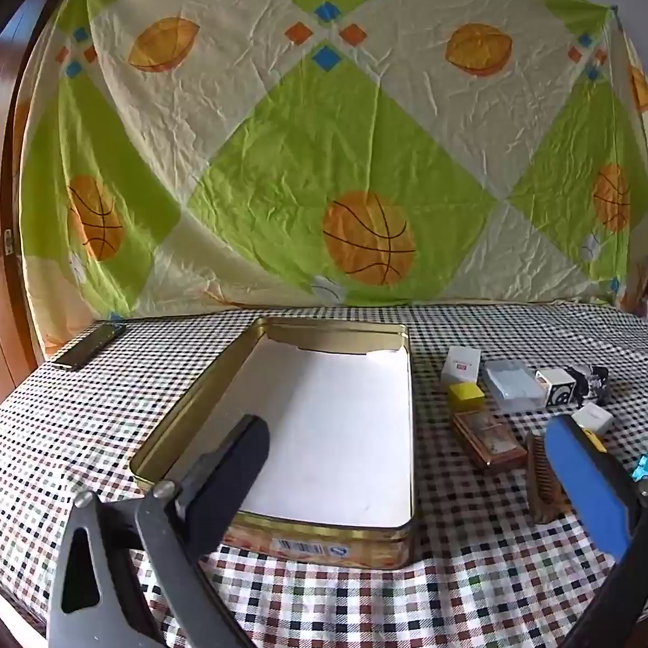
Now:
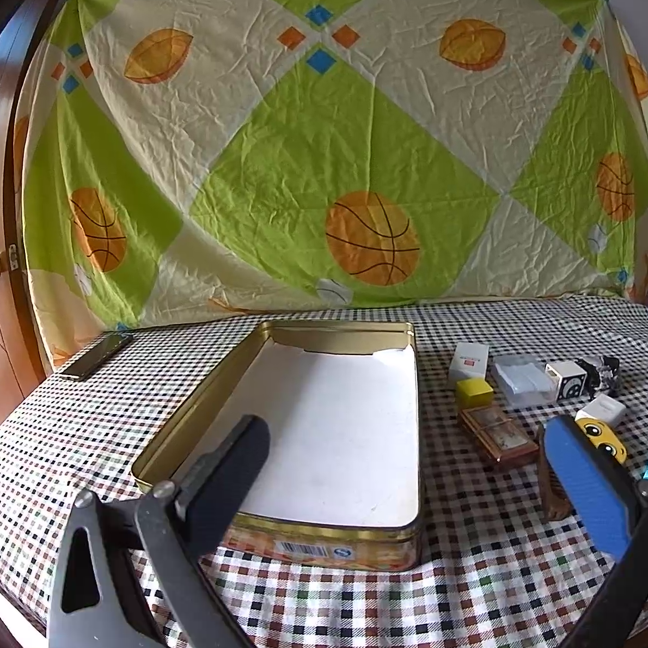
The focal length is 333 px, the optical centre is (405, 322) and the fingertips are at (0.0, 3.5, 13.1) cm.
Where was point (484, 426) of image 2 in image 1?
[475, 430]
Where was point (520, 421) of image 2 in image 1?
[510, 426]
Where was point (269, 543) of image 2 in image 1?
[266, 540]
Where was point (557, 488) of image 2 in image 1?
[544, 492]
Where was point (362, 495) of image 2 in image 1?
[356, 495]
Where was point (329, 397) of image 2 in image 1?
[324, 396]
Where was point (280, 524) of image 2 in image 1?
[276, 522]
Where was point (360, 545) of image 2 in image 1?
[355, 544]
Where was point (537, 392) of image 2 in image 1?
[527, 398]
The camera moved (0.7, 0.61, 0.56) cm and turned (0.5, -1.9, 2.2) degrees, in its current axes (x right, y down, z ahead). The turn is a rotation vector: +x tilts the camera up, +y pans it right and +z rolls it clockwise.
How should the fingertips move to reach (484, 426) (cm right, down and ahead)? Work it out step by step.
Match in image 1: (475, 430)
Lens distortion: small
Corrected for the turn = (475, 430) rotated by (-0.5, 1.9, -2.2) degrees = (491, 431)
Shift in x = 491 - 484 = 7 px, too small to triangulate
Estimated depth ≈ 27.3 cm
Right of the camera ≈ 6.8 cm
Down from the camera ≈ 9.0 cm
From the fingertips = (right, down, depth) - fingertips = (6.8, 9.0, 27.3) - (0.0, 3.5, 13.1) = (6.8, 5.5, 14.2) cm
Between the fingers? no
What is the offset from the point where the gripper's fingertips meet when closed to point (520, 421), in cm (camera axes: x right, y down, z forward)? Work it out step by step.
Match in image 1: (510, 426)
Lens distortion: small
Corrected for the turn = (510, 426) rotated by (-0.5, 1.9, -2.2) degrees = (527, 426)
Shift in x = 527 - 520 = 7 px, too small to triangulate
Estimated depth ≈ 30.3 cm
Right of the camera ≈ 11.3 cm
Down from the camera ≈ 9.8 cm
From the fingertips = (right, down, depth) - fingertips = (11.3, 9.8, 30.3) - (0.0, 3.5, 13.1) = (11.3, 6.3, 17.2) cm
Between the fingers? no
